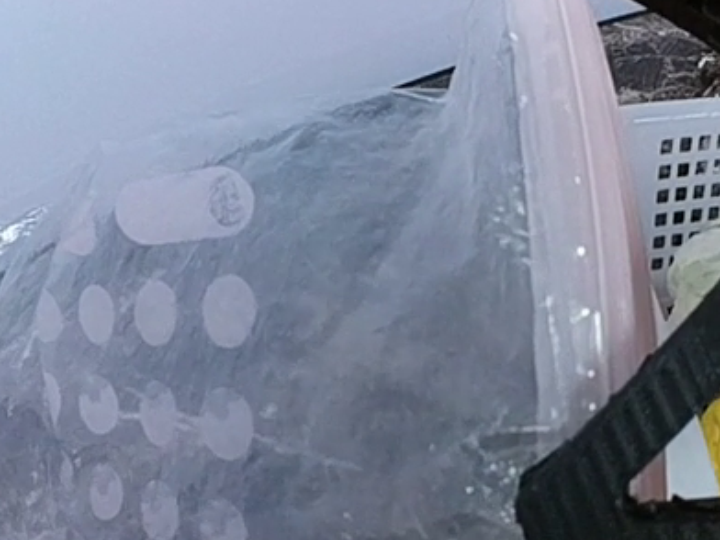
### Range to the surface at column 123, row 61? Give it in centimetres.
~42.6 centimetres

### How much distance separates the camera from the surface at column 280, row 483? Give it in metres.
~0.307 metres

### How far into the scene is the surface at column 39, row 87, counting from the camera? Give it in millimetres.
~408 millimetres

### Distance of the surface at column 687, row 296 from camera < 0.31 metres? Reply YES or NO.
YES

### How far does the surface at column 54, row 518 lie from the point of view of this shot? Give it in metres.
~0.314 metres

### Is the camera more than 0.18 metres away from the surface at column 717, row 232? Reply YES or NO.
YES

